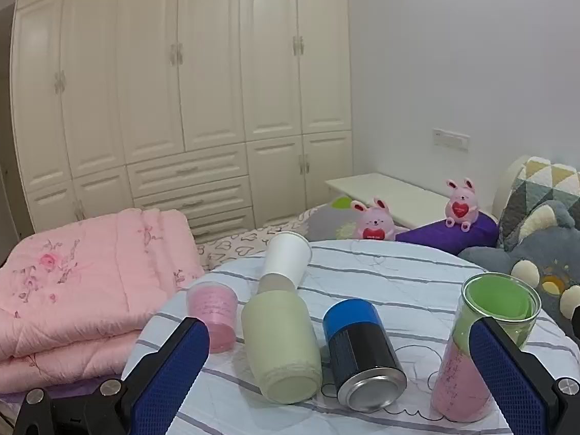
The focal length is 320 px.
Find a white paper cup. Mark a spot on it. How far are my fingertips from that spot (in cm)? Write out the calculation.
Where the fingertips would meet: at (337, 311), depth: about 13.1 cm
White paper cup: at (288, 253), depth: about 44.9 cm
Forward = object depth - fingertip depth = 44.9 - 13.1 = 31.8 cm
Right of the fingertips: about -7.0 cm
Down from the fingertips: about 0.0 cm
Total distance = sqrt(forward^2 + right^2 + down^2) = sqrt(31.8^2 + (-7.0)^2 + 0.0^2) = 32.6 cm
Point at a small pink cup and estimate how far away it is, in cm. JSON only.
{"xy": [211, 302], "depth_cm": 34.6}
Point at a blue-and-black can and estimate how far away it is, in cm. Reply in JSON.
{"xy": [370, 380], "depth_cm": 24.6}
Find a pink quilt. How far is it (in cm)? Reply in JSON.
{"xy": [126, 267], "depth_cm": 86.5}
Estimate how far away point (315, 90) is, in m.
2.028
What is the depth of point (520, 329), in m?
0.193
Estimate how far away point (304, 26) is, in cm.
181.9
